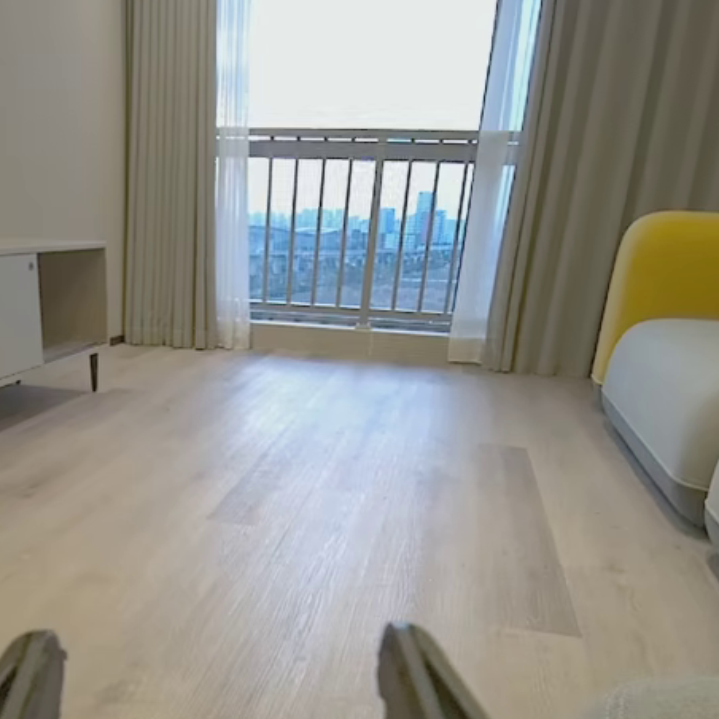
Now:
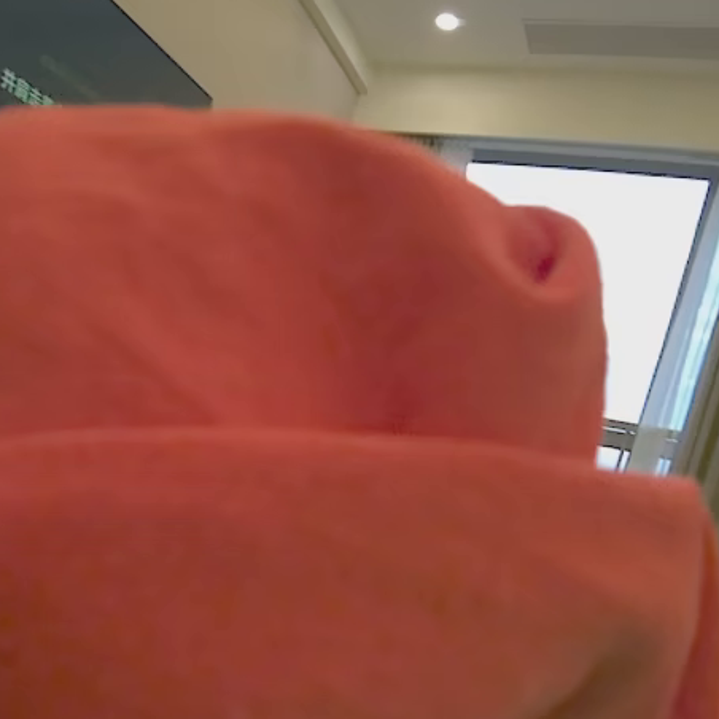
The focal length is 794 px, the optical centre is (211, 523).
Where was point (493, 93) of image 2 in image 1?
out of view
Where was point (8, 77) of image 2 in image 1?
out of view
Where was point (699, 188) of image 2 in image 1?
out of view
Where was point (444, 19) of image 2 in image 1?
out of view
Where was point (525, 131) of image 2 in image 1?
out of view
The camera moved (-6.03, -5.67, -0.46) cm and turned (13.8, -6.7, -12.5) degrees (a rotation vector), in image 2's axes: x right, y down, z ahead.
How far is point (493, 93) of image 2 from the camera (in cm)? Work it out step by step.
Match in image 1: out of view, so can't triangulate
Depth by eye ≈ 340.1 cm
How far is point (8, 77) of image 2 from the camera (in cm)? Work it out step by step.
Match in image 1: out of view, so can't triangulate
Depth by eye ≈ 172.5 cm
